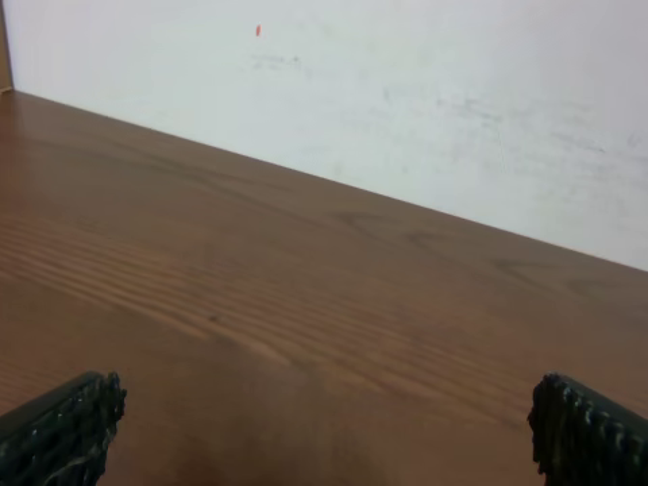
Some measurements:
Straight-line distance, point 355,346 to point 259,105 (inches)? 14.7 in
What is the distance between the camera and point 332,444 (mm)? 276 mm
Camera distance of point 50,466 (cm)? 7.7 cm
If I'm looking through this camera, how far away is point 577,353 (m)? 0.411 m
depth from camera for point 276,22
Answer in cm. 53.8 cm
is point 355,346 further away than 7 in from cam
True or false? true
